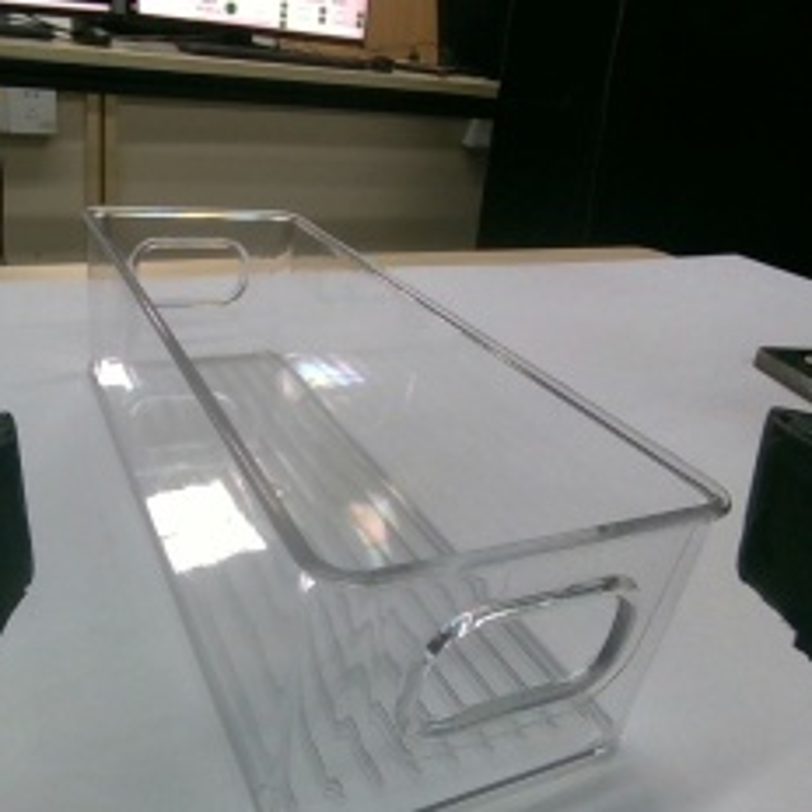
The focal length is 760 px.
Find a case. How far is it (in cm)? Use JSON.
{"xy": [428, 530], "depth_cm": 26.4}
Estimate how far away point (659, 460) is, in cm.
17.2
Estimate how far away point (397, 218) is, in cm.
192.7
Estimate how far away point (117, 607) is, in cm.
22.0
